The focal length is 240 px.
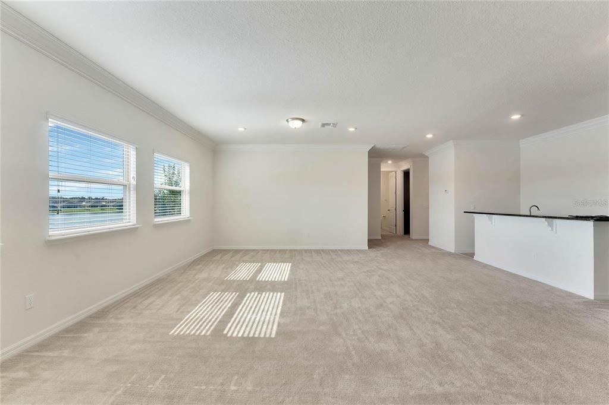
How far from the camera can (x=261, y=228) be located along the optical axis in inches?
242

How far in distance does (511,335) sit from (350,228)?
410 centimetres

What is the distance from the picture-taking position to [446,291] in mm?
3211

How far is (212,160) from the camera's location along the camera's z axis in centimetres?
602

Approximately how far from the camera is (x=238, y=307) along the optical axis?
2.74 meters

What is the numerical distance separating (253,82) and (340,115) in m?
1.64

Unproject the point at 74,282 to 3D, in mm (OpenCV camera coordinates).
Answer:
(-2278, 793, 2383)

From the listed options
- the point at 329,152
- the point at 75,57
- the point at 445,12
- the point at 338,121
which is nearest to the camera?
the point at 445,12

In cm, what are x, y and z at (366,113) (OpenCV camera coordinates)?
(99, -143, 386)

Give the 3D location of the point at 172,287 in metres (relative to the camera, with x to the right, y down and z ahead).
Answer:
(-1.84, 1.19, 3.35)

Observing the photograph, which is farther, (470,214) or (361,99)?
(470,214)

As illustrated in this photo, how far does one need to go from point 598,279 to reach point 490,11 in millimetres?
3500

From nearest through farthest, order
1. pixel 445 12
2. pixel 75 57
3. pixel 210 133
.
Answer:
pixel 445 12 → pixel 75 57 → pixel 210 133

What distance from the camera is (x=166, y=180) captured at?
4.14 meters

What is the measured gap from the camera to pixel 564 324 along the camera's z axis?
91.7 inches

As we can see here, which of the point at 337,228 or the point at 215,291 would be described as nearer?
the point at 215,291

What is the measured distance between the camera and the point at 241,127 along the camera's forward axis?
462cm

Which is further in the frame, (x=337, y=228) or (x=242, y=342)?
(x=337, y=228)

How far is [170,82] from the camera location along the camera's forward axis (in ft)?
9.37

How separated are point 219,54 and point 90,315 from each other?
2.97 metres

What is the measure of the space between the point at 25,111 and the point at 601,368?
188 inches

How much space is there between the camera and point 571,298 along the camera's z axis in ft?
9.78

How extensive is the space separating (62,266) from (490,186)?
24.8 ft
